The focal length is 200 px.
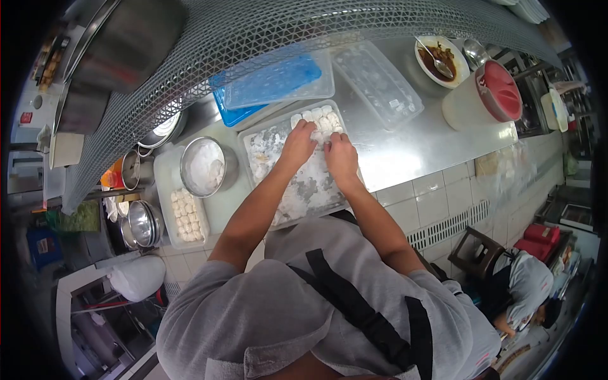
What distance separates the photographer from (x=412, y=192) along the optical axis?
4.338 feet

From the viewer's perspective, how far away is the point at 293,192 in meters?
0.554

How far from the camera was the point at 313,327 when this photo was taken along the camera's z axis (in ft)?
0.490

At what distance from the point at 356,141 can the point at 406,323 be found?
0.467m

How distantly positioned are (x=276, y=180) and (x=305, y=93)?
233 mm

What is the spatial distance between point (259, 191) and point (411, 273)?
0.337m

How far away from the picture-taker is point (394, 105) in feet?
1.696

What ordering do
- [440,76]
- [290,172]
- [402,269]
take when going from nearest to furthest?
[402,269] → [290,172] → [440,76]

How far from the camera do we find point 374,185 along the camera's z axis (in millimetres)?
537

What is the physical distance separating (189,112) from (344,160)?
21.42 inches

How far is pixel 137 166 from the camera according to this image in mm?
574

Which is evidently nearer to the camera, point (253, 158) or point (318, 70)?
point (318, 70)

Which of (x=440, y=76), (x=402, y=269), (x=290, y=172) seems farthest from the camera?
(x=440, y=76)

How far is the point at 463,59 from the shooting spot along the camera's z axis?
0.421 meters

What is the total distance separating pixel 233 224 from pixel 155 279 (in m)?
1.903

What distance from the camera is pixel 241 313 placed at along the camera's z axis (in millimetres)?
165

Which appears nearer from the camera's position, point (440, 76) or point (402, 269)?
point (402, 269)

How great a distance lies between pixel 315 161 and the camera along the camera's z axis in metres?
0.543

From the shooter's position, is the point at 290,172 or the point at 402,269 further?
the point at 290,172

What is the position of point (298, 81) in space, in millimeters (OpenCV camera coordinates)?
(-25, -274, 452)

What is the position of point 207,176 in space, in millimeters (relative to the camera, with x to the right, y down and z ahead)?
(-292, -34, 516)

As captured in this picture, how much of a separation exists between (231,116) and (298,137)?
0.210 metres

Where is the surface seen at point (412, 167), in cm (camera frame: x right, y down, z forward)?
(31.9, -6.1, 53.5)
